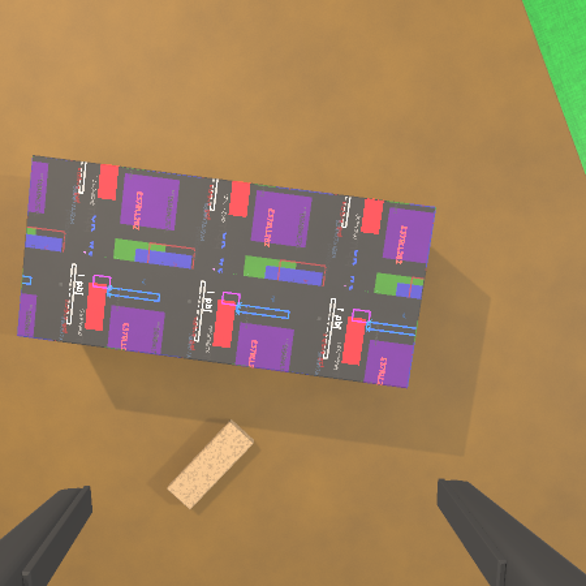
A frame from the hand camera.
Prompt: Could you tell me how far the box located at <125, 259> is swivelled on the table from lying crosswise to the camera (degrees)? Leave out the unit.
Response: 8

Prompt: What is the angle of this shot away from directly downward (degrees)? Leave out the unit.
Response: 1

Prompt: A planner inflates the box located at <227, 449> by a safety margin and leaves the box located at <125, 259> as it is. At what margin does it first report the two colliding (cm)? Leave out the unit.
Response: 5.0

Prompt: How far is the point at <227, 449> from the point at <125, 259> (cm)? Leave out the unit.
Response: 14.6

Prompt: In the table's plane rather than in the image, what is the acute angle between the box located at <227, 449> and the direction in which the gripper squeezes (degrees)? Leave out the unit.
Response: 46

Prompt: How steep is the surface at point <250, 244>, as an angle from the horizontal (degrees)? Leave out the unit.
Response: 0

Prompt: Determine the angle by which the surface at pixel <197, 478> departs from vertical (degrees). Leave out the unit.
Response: 90

